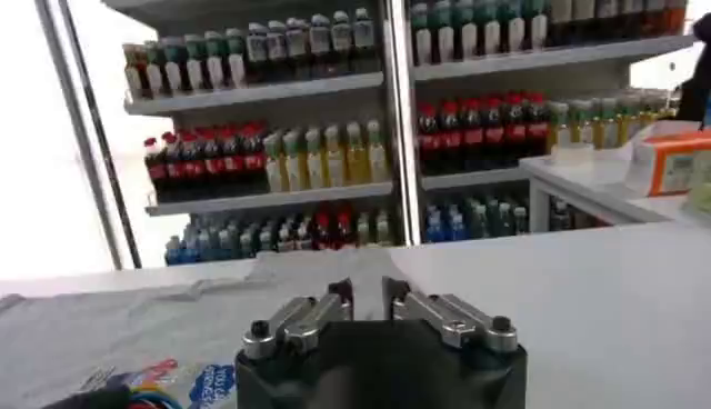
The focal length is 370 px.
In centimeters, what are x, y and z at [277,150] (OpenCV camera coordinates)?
(-28.7, -21.2, 127.9)

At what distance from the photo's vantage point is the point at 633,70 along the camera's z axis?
4.746ft

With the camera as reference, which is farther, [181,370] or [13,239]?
[13,239]

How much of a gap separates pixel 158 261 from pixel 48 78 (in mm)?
1066

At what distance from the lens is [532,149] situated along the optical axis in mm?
1234

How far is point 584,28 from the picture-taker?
1.18 m

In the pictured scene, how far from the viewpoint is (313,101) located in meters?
1.51

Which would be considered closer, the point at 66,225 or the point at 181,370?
the point at 181,370

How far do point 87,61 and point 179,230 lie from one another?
3.075 ft

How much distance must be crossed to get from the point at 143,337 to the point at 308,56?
1070 mm

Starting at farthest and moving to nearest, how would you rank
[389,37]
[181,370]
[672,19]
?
[672,19] → [389,37] → [181,370]

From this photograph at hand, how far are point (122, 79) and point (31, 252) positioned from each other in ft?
3.84

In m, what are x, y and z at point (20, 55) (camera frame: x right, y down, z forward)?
(-1.658, -0.765, 1.787)

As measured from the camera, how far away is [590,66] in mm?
1433

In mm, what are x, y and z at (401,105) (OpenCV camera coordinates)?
(122, -310, 1071)

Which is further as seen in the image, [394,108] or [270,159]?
[270,159]

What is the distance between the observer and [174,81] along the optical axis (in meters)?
1.25

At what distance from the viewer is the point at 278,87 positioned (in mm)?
1201

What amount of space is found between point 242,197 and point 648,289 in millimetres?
1153

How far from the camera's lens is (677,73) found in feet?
4.42

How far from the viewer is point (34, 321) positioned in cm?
43.7

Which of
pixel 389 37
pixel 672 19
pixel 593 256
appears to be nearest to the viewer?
pixel 593 256

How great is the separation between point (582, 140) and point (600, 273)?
3.204 feet
